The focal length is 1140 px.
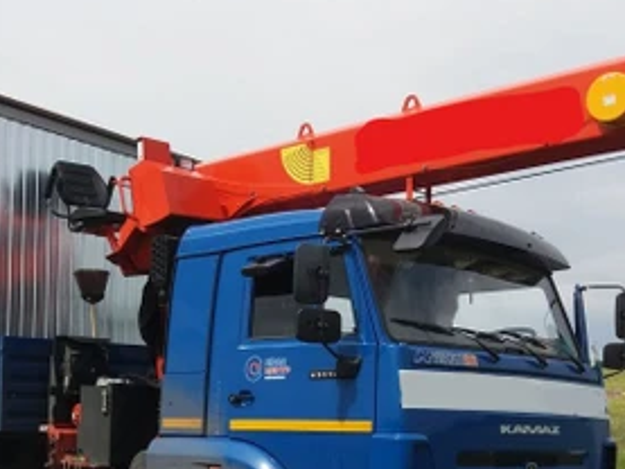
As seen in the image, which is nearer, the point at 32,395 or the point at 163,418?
the point at 163,418

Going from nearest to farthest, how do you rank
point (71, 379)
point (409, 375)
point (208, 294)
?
point (409, 375) → point (208, 294) → point (71, 379)

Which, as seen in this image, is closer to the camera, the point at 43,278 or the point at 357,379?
the point at 357,379

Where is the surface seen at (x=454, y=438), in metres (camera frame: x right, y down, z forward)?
(0.73, 1.06, 5.90)

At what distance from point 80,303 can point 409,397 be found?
393 cm

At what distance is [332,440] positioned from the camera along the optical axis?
5.92 metres

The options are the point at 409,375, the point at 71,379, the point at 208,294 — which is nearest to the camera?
the point at 409,375

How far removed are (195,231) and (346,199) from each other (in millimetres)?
1263

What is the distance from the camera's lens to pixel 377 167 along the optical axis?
23.7 ft

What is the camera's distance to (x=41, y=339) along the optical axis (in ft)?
27.3

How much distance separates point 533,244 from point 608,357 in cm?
101

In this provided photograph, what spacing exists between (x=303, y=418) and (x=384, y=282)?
0.85m

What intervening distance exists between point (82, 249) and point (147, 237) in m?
1.24

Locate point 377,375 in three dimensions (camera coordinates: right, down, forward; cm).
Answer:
(33, 72, 582)

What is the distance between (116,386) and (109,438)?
344 millimetres

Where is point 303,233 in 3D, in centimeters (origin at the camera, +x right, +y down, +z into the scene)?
(-5, -1, 645)

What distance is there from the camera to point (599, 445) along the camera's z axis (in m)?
7.09

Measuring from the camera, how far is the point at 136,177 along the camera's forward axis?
7.84 metres

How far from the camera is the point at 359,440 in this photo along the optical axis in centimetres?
580

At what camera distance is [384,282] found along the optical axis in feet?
20.2

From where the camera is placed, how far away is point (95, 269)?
8918 mm

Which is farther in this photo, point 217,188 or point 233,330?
point 217,188

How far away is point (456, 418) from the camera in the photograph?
5.91 meters
